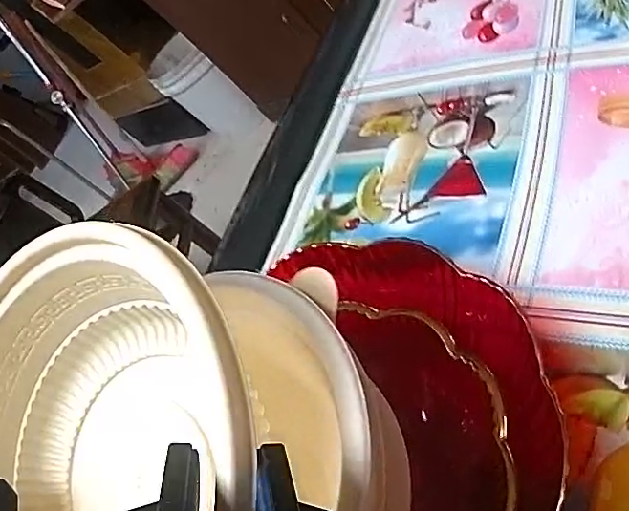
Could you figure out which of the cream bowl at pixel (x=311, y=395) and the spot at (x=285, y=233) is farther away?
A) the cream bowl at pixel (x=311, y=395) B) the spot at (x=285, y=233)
B) the spot at (x=285, y=233)
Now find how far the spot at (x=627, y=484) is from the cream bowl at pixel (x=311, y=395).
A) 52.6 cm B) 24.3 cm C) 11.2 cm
C) 11.2 cm
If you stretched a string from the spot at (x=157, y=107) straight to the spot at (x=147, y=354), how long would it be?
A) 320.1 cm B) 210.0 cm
B) 210.0 cm
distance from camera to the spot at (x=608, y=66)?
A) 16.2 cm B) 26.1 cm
B) 26.1 cm
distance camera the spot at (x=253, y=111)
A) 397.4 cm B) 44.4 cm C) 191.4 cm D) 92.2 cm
C) 191.4 cm
